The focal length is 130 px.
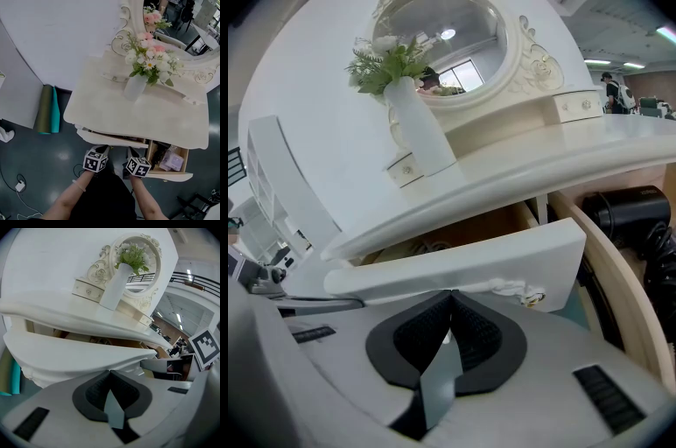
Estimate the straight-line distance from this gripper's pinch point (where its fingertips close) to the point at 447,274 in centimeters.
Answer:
1.0

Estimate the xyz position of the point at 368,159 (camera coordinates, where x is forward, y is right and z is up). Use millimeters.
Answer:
(506, -376, 296)

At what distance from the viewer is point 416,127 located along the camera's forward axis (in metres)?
0.243

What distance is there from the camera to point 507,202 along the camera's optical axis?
0.111 metres

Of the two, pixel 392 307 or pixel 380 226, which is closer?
pixel 392 307

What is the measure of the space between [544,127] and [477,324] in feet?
1.532

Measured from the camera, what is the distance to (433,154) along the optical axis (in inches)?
10.68

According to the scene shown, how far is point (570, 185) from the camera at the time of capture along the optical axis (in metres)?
0.090

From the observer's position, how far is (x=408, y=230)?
0.138 m

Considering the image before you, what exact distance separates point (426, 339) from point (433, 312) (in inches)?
0.83

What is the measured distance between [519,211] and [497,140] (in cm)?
30.8

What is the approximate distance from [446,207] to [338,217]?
1.056m

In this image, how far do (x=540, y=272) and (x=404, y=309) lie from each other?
0.106 metres

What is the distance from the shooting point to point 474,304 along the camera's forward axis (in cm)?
7.9

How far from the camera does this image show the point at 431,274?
112 mm

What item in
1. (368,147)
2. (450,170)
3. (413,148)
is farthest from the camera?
(368,147)

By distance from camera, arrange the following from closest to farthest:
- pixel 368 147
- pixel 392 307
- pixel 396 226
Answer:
pixel 392 307, pixel 396 226, pixel 368 147

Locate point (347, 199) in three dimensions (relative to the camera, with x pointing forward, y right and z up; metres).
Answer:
(0.675, -0.630, 0.145)

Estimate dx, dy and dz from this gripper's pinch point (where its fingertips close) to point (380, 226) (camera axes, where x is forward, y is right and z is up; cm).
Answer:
(4.1, -8.0, 5.0)

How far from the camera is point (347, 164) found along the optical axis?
1.771 ft

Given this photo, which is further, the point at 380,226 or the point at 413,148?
the point at 413,148

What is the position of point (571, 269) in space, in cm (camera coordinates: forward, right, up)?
(8.6, 10.3, -3.9)

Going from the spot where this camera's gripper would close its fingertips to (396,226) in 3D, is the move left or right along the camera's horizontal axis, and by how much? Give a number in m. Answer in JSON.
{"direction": "left", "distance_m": 0.055}

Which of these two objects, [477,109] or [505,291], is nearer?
[505,291]

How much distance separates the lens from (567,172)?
82mm

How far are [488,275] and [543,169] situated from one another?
97 mm

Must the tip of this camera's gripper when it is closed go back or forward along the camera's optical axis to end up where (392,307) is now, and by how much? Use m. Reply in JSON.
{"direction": "back", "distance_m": 0.033}
